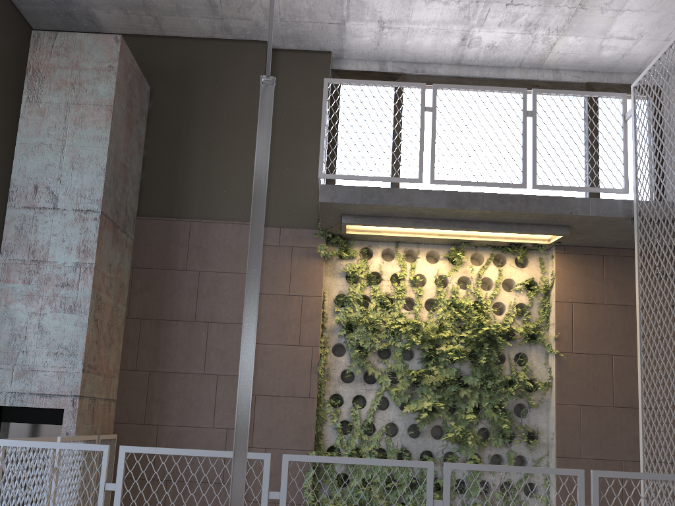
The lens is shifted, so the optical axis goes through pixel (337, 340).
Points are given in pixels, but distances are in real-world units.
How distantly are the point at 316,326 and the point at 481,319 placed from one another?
5.41 ft

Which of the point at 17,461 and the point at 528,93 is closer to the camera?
the point at 17,461

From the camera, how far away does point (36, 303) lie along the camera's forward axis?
478 cm

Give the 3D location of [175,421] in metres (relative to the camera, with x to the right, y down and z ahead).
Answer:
(-1.52, 0.77, 5.43)

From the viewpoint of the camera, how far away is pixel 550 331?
18.9 feet

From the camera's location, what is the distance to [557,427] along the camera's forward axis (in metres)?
5.51

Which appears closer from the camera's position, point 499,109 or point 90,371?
point 90,371

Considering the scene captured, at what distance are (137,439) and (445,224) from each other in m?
3.48

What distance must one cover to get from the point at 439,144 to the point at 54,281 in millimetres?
4019

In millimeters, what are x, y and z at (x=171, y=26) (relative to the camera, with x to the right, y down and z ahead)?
(-1686, -3196, 5880)

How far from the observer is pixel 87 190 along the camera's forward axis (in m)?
4.93

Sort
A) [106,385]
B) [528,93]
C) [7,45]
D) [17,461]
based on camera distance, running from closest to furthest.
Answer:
1. [17,461]
2. [106,385]
3. [7,45]
4. [528,93]

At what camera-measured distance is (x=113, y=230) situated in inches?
204

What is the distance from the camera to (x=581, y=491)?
11.3 ft

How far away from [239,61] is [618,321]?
183 inches

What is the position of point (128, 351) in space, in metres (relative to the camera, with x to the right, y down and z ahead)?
(-2.00, 0.11, 5.53)

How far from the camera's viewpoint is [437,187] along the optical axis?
19.9 feet

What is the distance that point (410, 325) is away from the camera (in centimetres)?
569

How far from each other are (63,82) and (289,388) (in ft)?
11.1

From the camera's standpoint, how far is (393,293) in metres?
5.89

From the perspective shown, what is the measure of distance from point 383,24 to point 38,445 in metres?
4.91

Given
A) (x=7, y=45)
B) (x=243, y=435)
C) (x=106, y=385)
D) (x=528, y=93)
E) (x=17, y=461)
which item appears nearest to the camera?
(x=243, y=435)

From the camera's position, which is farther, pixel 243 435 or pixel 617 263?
pixel 617 263
